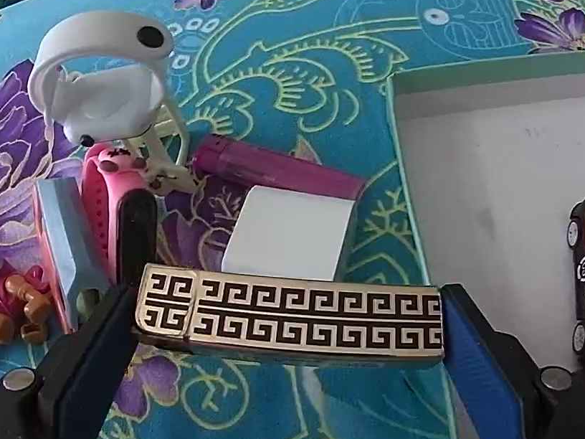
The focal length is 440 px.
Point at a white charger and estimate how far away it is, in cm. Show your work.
Pixel: (290, 235)
Opposite edges: (234, 227), (350, 245)
Apparent span = √((350 − 234)² + (245 − 227)²) = 117 px
Physical span ≈ 4.4 cm
Depth = focal length × physical span ÷ apparent span = 440 × 4.4 ÷ 117 = 16.5 cm
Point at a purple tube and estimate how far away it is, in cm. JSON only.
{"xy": [246, 163], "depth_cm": 20.1}
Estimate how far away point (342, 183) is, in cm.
18.7
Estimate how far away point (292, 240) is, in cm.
15.8
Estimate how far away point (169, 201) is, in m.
0.21
